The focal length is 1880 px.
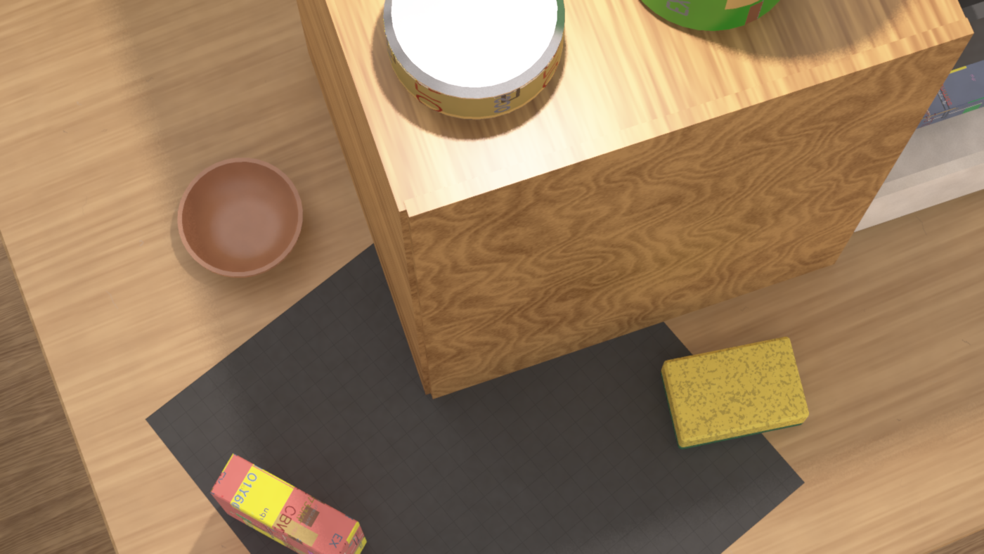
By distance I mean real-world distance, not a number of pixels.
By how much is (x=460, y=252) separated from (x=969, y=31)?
0.900ft

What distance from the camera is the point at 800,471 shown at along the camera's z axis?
4.052ft

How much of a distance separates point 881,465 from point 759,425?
0.292 ft

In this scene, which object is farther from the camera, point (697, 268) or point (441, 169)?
point (697, 268)

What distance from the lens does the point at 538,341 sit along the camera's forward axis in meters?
1.197

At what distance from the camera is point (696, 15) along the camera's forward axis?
88.8 centimetres

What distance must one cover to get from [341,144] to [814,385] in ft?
1.165

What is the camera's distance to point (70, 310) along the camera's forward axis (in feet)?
4.152

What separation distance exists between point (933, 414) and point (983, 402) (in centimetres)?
3.5

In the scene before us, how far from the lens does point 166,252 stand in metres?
1.277

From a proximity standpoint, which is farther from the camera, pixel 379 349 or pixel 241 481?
pixel 379 349

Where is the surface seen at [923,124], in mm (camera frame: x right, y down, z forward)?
(295, -105, 1285)

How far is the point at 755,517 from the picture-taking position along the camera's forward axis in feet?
4.023

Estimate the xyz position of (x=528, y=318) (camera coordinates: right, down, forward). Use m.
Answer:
(0.022, 0.025, 1.133)

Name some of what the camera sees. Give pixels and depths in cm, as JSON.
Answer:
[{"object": "bowl", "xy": [240, 217], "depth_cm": 128.0}, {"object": "sponge", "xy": [734, 392], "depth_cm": 122.2}]

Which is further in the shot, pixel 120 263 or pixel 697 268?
pixel 120 263

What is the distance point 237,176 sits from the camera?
1.279 meters

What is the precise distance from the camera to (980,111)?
4.248 feet
